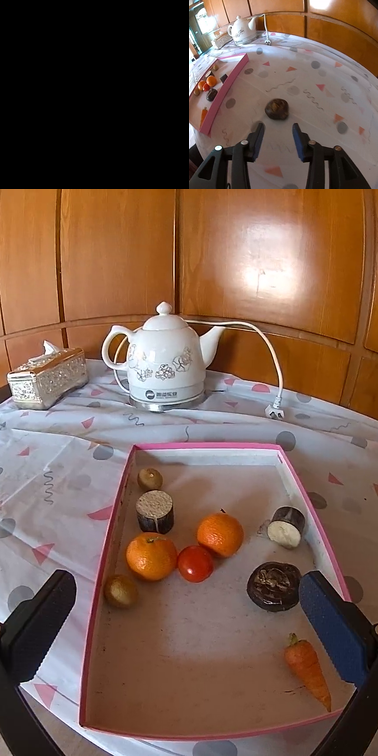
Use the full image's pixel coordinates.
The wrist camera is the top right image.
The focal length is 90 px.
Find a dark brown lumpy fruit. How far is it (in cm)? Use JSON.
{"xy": [277, 111], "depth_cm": 16.9}
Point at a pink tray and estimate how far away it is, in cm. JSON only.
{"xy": [233, 77], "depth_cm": 24.6}
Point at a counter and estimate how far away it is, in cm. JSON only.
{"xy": [309, 69], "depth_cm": 25.2}
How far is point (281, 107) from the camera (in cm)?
17.2
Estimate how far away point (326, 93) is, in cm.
20.7
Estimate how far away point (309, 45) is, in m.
0.305
